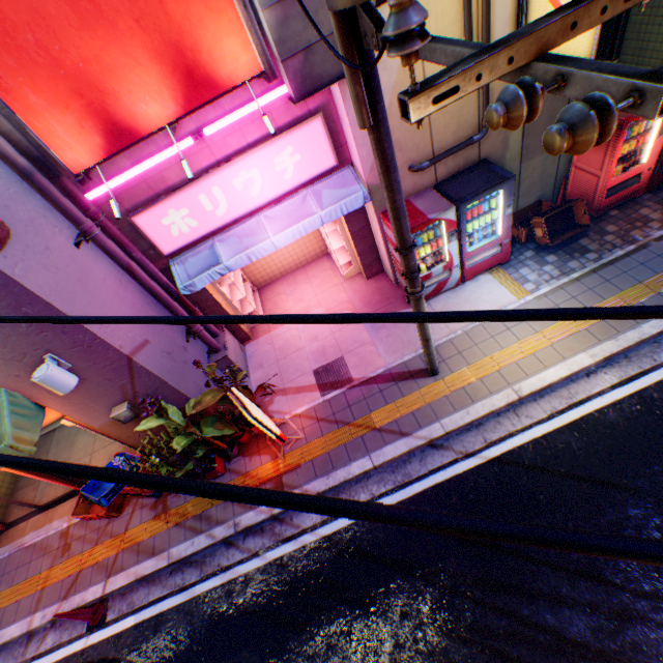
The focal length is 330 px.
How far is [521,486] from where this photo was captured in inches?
200

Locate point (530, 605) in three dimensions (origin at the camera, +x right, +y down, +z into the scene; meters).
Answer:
(2.58, 3.55, 4.29)

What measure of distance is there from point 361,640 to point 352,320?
18.3 feet

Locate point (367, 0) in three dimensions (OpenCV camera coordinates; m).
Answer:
(0.17, -1.60, 1.60)

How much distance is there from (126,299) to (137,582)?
5.26 m

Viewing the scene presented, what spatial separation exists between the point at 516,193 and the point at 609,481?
5.84 metres

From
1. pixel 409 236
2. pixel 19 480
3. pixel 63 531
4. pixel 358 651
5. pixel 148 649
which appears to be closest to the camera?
pixel 409 236

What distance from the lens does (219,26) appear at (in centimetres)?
400

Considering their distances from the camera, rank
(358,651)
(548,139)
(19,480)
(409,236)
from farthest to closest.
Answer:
1. (19,480)
2. (358,651)
3. (409,236)
4. (548,139)

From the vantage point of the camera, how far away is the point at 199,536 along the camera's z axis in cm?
612

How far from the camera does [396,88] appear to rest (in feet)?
17.2

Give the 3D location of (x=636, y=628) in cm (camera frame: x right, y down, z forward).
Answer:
(358, 348, 388)

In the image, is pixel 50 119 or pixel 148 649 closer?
pixel 50 119

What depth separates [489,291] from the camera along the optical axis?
713 cm

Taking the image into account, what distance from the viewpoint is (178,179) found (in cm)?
568

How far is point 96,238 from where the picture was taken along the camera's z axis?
5074 mm

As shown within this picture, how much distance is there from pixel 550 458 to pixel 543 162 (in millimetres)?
5966

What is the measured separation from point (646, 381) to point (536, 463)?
226 cm

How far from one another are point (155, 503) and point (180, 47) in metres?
7.77

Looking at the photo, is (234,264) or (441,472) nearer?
(441,472)

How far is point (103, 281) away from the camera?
521 cm

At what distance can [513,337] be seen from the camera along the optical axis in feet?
20.8

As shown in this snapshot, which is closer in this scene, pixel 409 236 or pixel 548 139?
pixel 548 139
